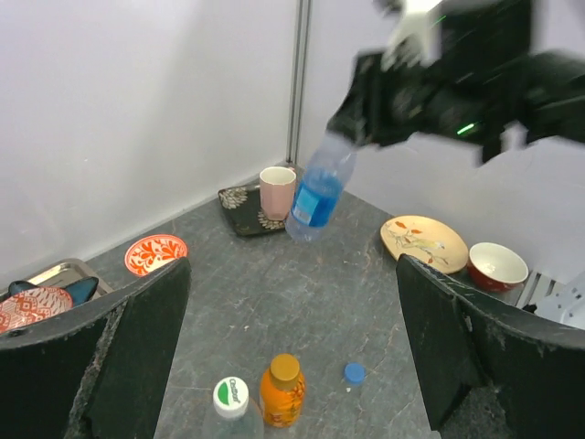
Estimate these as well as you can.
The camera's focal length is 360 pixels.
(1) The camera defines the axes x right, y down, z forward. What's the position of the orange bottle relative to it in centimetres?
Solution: [-1.8, 20.1, 45.1]
